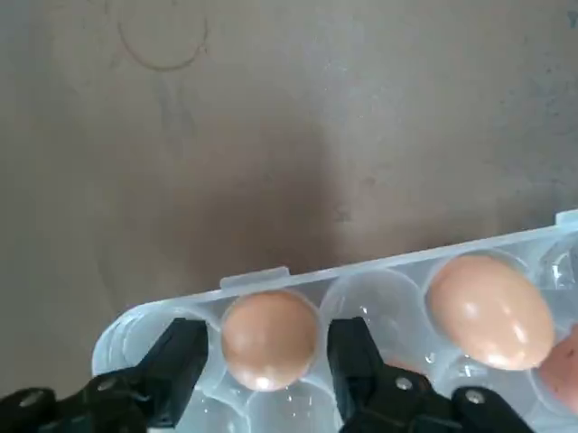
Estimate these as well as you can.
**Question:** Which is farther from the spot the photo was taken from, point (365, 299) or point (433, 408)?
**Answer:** My answer is point (365, 299).

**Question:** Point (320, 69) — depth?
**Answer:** Around 164 mm.

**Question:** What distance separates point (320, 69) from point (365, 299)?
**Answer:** Around 110 mm.

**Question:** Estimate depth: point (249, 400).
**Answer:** About 177 mm.

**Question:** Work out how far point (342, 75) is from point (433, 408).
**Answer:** 140 mm

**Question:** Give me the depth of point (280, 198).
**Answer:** Roughly 177 mm from the viewpoint.

